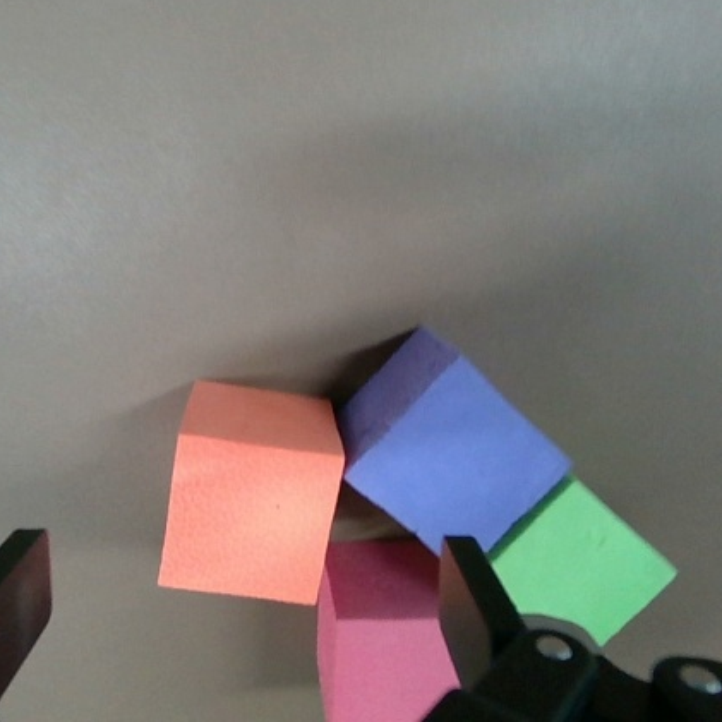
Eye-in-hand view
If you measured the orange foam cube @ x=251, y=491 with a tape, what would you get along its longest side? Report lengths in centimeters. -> Roughly 8.3 centimeters.
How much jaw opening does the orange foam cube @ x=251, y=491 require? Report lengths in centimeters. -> Roughly 5.8 centimeters.
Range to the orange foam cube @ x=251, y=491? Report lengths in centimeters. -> Roughly 23.4 centimeters.
